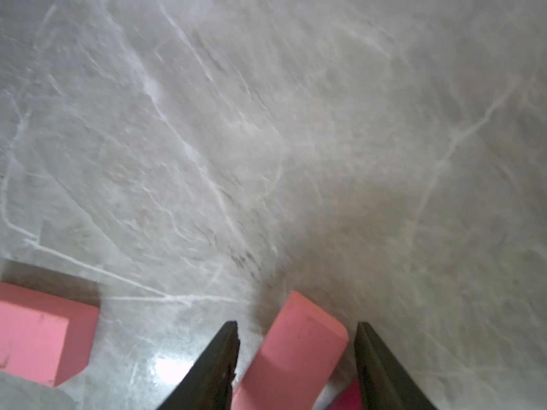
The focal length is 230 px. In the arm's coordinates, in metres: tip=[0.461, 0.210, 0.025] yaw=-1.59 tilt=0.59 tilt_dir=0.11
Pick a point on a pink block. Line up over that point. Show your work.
Pink block: pixel (306, 340)
Spot straight below the gripper: (297, 336)
Error right in the image ≈ 0.004 m
Error up in the image ≈ 0.000 m
Image right, in the arm's axes = (cos(yaw), sin(yaw)) = (cos(-1.59), sin(-1.59)) = (-0.019, -1.000)
Image up, in the arm's axes = (-sin(yaw), cos(yaw)) = (1.000, -0.019)
Move = error right * image right + error up * image up = 0.004 * (-0.019, -1.000) + 0.000 * (1.000, -0.019) = (0.000, -0.004) m
New position = tip + move = (0.461, 0.210) + (0.000, -0.004) = (0.461, 0.206) m
Distance to move = sqrt(0.000^2 + (-0.004)^2) = 0.004 m
Lined up to begin with (within 0.02 m)? 0.004 < 0.02, so yes
